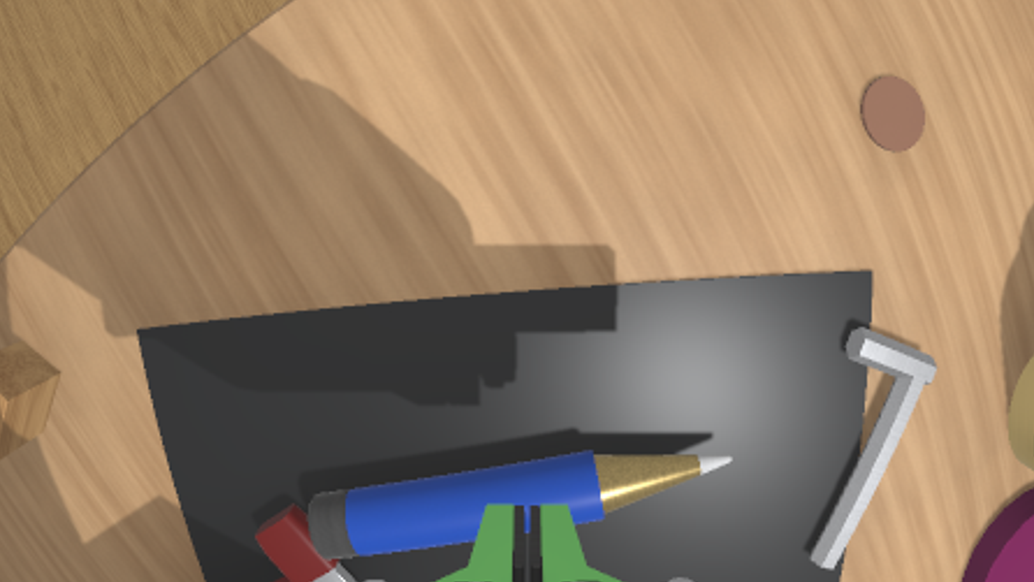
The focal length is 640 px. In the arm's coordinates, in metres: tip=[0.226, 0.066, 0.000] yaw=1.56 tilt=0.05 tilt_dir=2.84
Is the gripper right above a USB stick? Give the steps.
USB stick: pixel (302, 559)
Where the gripper would land: (524, 436)
Error right in the picture ≈ -0.064 m
Error up in the picture ≈ -0.035 m
Picture right, in the arm's axes = (cos(yaw), sin(yaw)) = (cos(1.56), sin(1.56)) = (0.011, 1.000)
Picture up, in the arm's axes = (-sin(yaw), cos(yaw)) = (-1.000, 0.011)
Move = error right × picture right + error up × picture up = -0.064 × (0.011, 1.000) + (-0.035) × (-1.000, 0.011) = (0.034, -0.064) m
Target = tip + move = (0.226, 0.066) + (0.034, -0.064) = (0.260, 0.002) m
Length of the move = √(0.034² + (-0.064)²) = 0.072 m
Lined up (within 0.02 m)? 0.072 ≥ 0.02, so no
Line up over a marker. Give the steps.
Marker: pixel (469, 492)
Where the gripper would land: (524, 436)
Error right in the picture ≈ -0.014 m
Error up in the picture ≈ -0.009 m
Picture right, in the arm's axes = (cos(yaw), sin(yaw)) = (cos(1.56), sin(1.56)) = (0.011, 1.000)
Picture up, in the arm's axes = (-sin(yaw), cos(yaw)) = (-1.000, 0.011)
Move = error right × picture right + error up × picture up = -0.014 × (0.011, 1.000) + (-0.009) × (-1.000, 0.011) = (0.009, -0.014) m
Target = tip + move = (0.226, 0.066) + (0.009, -0.014) = (0.235, 0.052) m
Length of the move = √(0.009² + (-0.014)²) = 0.017 m
Already lined up (within 0.02 m)? 0.017 < 0.02, so yes
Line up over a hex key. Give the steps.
Hex key: pixel (879, 437)
Where the gripper would land: (524, 436)
Error right in the picture ≈ 0.101 m
Error up in the picture ≈ -0.002 m
Picture right, in the arm's axes = (cos(yaw), sin(yaw)) = (cos(1.56), sin(1.56)) = (0.011, 1.000)
Picture up, in the arm's axes = (-sin(yaw), cos(yaw)) = (-1.000, 0.011)
Move = error right × picture right + error up × picture up = 0.101 × (0.011, 1.000) + (-0.002) × (-1.000, 0.011) = (0.003, 0.101) m
Target = tip + move = (0.226, 0.066) + (0.003, 0.101) = (0.229, 0.167) m
Length of the move = √(0.003² + 0.101²) = 0.101 m
Already lined up (within 0.02 m)? 0.101 ≥ 0.02, so no
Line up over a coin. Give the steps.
Coin: pixel (893, 114)
Where the gripper would land: (524, 436)
Error right in the picture ≈ 0.099 m
Error up in the picture ≈ 0.088 m
Picture right, in the arm's axes = (cos(yaw), sin(yaw)) = (cos(1.56), sin(1.56)) = (0.011, 1.000)
Picture up, in the arm's axes = (-sin(yaw), cos(yaw)) = (-1.000, 0.011)
Move = error right × picture right + error up × picture up = 0.099 × (0.011, 1.000) + 0.088 × (-1.000, 0.011) = (-0.087, 0.100) m
Target = tip + move = (0.226, 0.066) + (-0.087, 0.100) = (0.139, 0.166) m
Length of the move = √((-0.087)² + 0.100²) = 0.133 m
Already lined up (within 0.02 m)? 0.133 ≥ 0.02, so no
